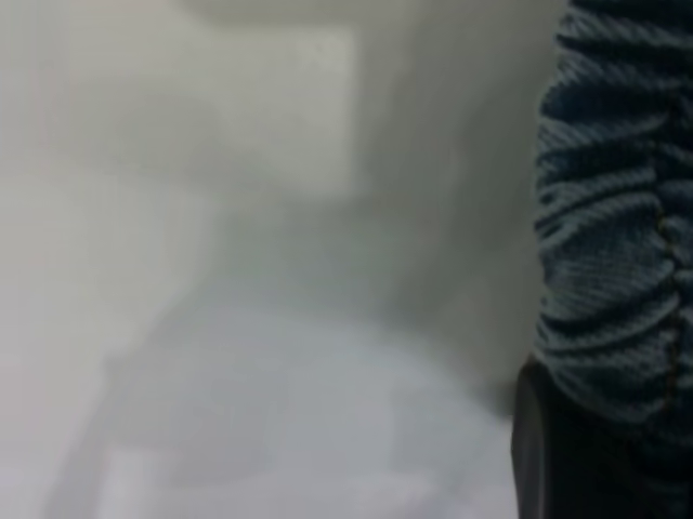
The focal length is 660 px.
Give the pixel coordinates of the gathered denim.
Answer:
(617, 238)

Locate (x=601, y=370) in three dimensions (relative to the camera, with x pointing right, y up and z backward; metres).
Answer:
(0.039, -0.016, -0.104)

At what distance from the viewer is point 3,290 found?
14.3cm

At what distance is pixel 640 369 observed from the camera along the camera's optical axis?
103mm

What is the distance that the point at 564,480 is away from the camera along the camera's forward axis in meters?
0.088

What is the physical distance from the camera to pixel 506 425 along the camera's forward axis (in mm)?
163

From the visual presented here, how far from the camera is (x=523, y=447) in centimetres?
11.9

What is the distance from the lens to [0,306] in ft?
0.473

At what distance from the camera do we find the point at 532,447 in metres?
0.109

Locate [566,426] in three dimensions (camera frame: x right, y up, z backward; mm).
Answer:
(33, -25, -103)

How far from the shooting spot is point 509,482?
0.170m
